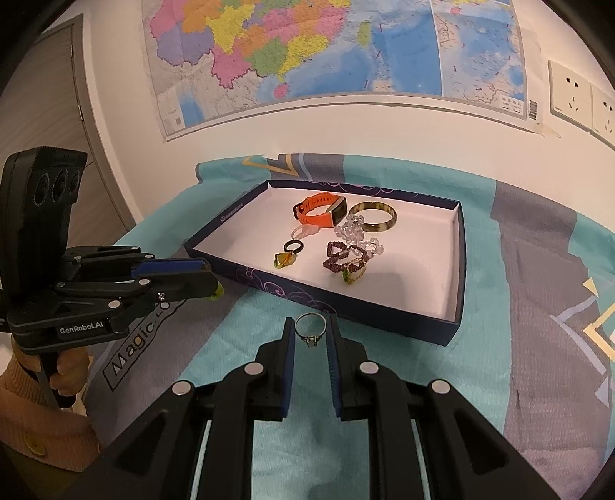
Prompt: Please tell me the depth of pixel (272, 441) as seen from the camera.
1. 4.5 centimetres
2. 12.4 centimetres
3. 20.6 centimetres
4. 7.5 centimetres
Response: 2.

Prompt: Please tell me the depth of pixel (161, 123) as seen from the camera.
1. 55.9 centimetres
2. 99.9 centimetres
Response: 1.

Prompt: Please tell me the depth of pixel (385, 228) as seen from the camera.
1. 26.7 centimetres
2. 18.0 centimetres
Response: 1.

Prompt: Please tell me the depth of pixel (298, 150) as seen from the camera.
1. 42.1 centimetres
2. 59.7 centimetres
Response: 1.

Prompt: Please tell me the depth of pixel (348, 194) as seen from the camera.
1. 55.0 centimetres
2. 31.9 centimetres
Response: 2.

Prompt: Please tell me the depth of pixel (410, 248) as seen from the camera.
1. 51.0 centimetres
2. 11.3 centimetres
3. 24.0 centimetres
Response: 3.

